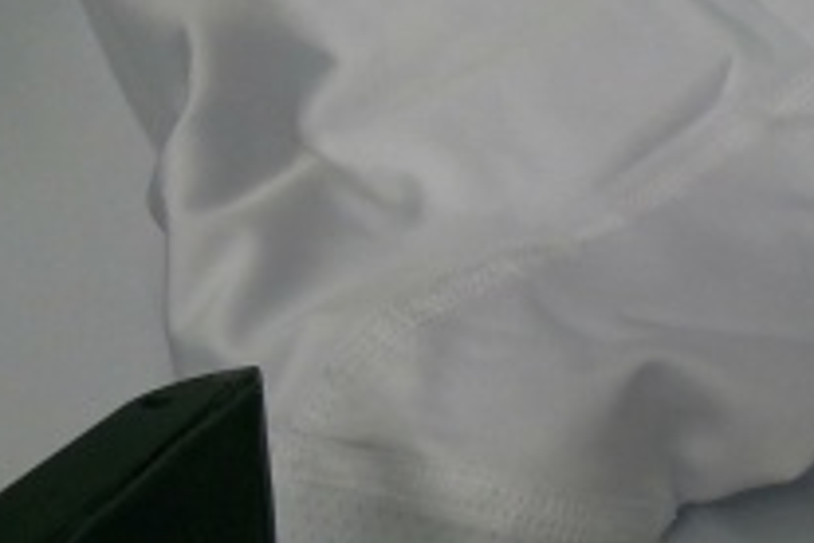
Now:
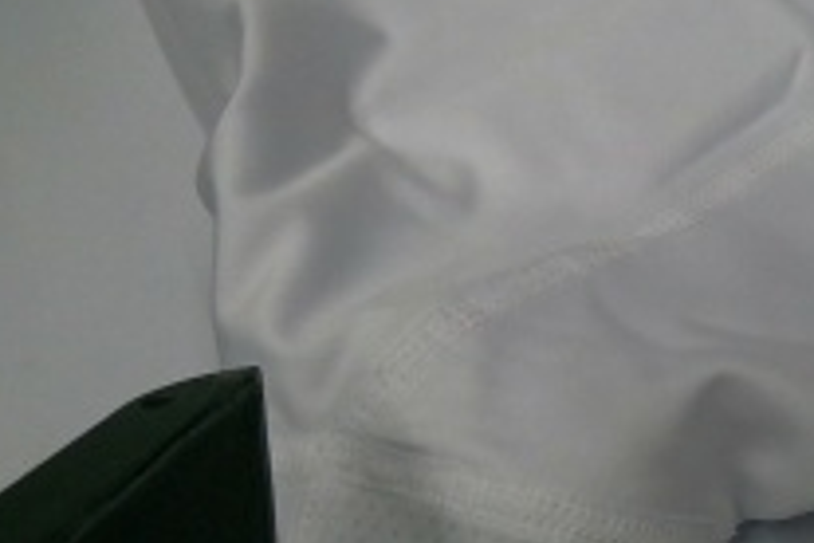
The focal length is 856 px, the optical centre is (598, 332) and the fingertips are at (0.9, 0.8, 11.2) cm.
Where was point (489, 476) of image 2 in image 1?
[433, 467]
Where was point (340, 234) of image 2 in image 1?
[288, 245]
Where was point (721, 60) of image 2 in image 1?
[655, 71]
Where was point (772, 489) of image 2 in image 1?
[706, 471]
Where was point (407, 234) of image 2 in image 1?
[353, 243]
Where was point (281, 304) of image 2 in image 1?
[231, 315]
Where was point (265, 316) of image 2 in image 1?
[216, 327]
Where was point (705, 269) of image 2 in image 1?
[640, 266]
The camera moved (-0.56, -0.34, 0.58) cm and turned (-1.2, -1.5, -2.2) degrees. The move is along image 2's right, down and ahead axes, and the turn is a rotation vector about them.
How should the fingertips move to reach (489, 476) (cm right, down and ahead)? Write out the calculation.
Same point in image 1: (433, 467)
Lens distortion: small
With the camera's turn undone = (433, 467) rotated by (1.2, 1.5, 2.2) degrees = (452, 442)
Parallax in x = 452 - 489 = -37 px
Pixels from centre = 452 - 598 = -146 px
Depth = (focal length * move right - pixels from centre * move ahead) / parallax = (856 * (-0.56) - (-146) * 0.58) / (-37) = (-479.36 - (-84.68)) / (-37) = -394.68 / (-37) = 10.7 cm
Right of the camera = (x - centre x) * depth / focal length = (489 - 598) * 10.7 / 856 = -1.4 cm
Down from the camera = (y - centre y) * depth / focal length = (476 - 332) * 10.7 / 856 = 1.8 cm
Offset = (right, down, depth) - fingertips = (-1.4, 1.8, 10.7) - (0.9, 0.8, 11.2) = (-2.3, 1.0, -0.5) cm
Between the fingers? maybe
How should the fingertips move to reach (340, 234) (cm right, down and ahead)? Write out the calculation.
Same point in image 1: (288, 245)
Lens distortion: small
With the camera's turn undone = (288, 245) rotated by (1.2, 1.5, 2.2) degrees = (316, 216)
Parallax in x = 316 - 340 = -24 px
Pixels from centre = 316 - 598 = -282 px
Depth = (focal length * move right - pixels from centre * move ahead) / parallax = (856 * (-0.56) - (-282) * 0.58) / (-24) = (-479.36 - (-163.56)) / (-24) = -315.8 / (-24) = 13.2 cm
Right of the camera = (x - centre x) * depth / focal length = (340 - 598) * 13.2 / 856 = -4.0 cm
Down from the camera = (y - centre y) * depth / focal length = (234 - 332) * 13.2 / 856 = -1.5 cm
Offset = (right, down, depth) - fingertips = (-4.0, -1.5, 13.2) - (0.9, 0.8, 11.2) = (-4.9, -2.3, 2.0) cm
Between the fingers? no
